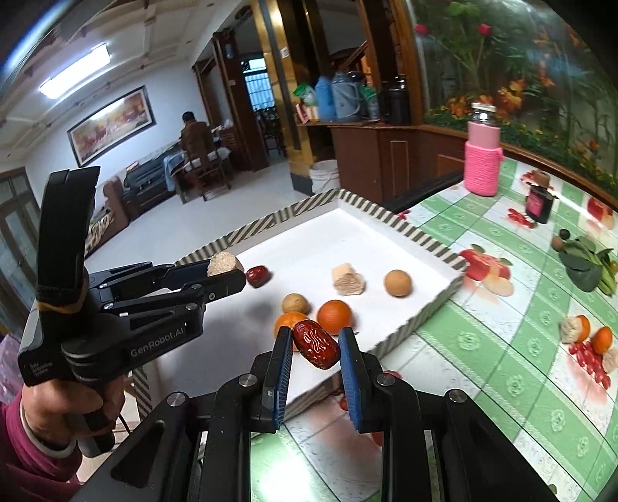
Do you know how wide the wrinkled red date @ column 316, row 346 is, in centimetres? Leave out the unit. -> 1.7
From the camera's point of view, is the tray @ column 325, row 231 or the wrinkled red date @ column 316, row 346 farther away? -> tray
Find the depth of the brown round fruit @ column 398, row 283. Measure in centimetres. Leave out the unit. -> 21.7
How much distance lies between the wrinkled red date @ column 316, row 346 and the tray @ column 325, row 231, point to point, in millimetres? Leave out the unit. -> 236
